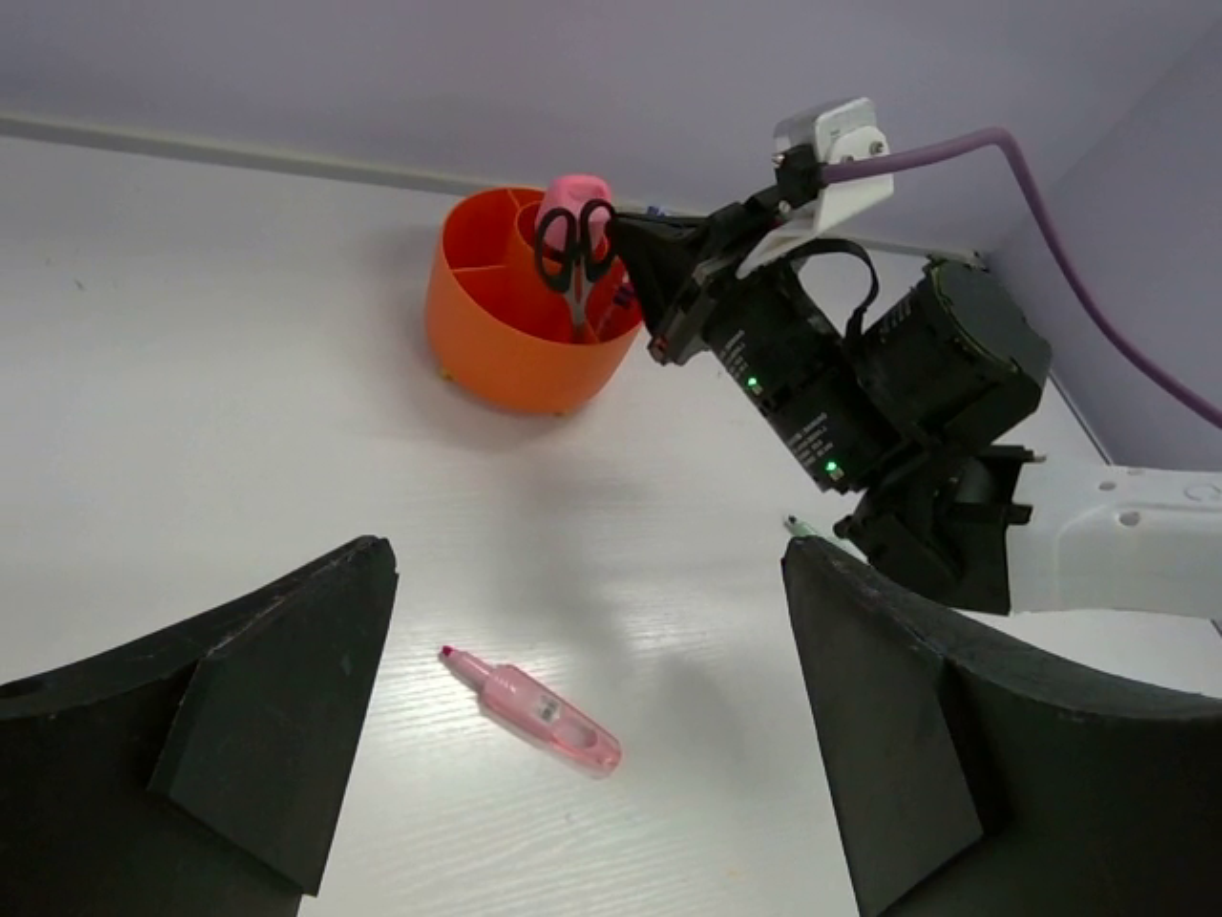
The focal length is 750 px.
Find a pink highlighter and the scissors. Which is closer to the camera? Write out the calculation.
Pink highlighter: pixel (516, 698), depth ≈ 41.6 cm
Scissors: pixel (583, 268), depth ≈ 45.8 cm
Depths: 41.6 < 45.8
Answer: pink highlighter
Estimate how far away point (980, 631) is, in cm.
9.4
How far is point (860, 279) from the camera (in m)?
0.81
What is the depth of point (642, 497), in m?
0.54
